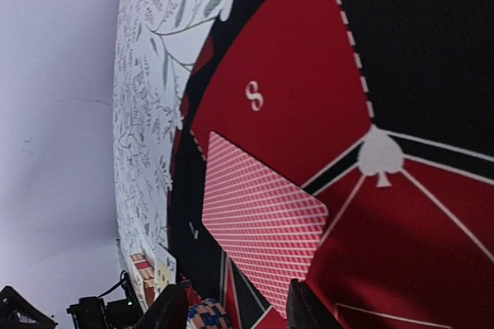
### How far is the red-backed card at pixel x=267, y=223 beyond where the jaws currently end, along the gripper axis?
34 mm.

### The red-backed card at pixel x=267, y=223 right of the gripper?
yep

